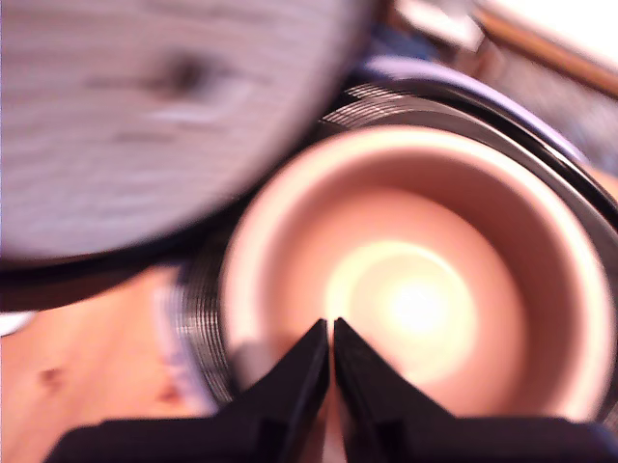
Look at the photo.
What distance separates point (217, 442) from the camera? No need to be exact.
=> around 0.06 m
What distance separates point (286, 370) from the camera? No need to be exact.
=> around 0.10 m
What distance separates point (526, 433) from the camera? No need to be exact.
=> around 0.05 m
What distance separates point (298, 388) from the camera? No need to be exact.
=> around 0.09 m
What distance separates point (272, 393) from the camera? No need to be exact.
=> around 0.09 m
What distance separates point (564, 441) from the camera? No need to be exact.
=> around 0.05 m
